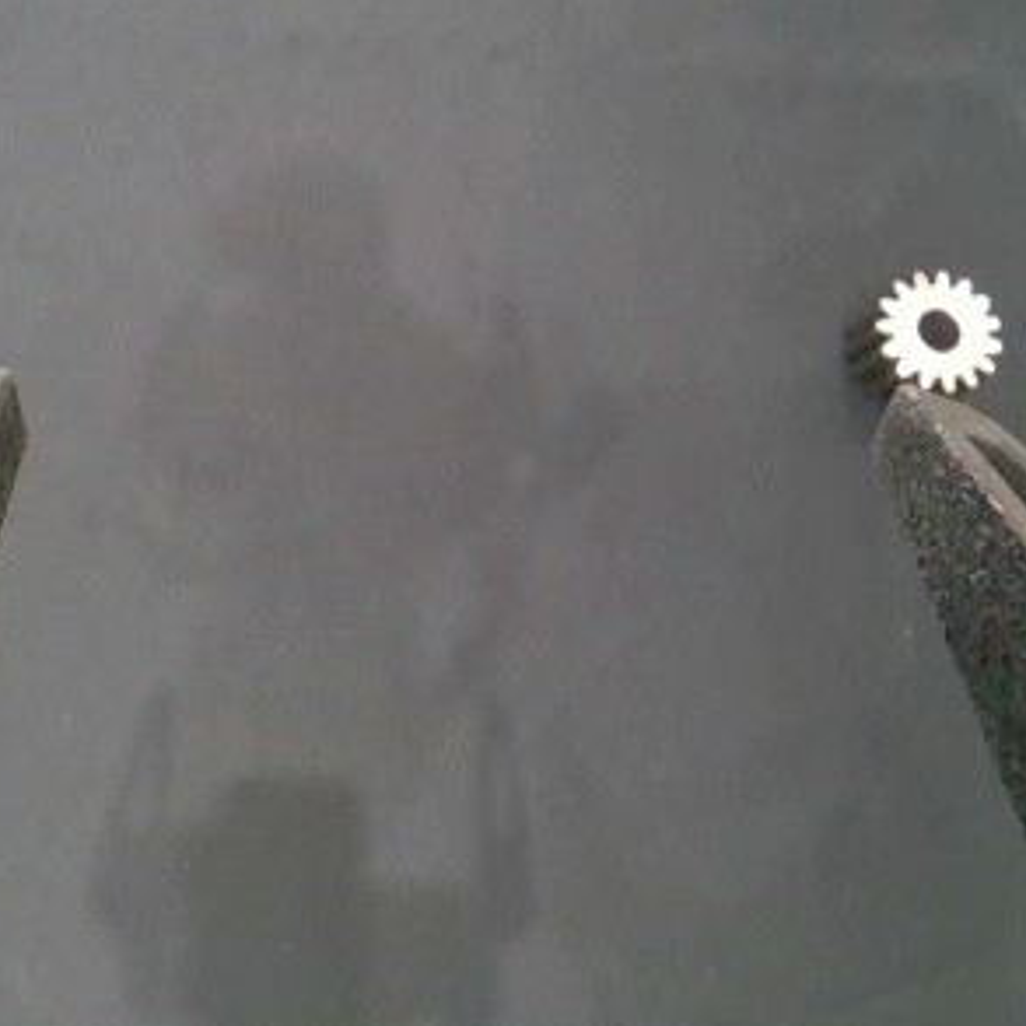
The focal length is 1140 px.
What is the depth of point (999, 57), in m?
0.430
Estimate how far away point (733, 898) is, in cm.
35.3
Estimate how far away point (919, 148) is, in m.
0.418
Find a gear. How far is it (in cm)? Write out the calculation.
Location: (929, 344)
Edge pixels: (861, 325), (1000, 339)
Size in the image = √((1000 − 861)² + (339 − 325)²) = 140 px
True size ≈ 4.6 cm
Depth = focal length × true size ÷ size in the image = 1140 × 4.6 ÷ 140 = 37.5 cm
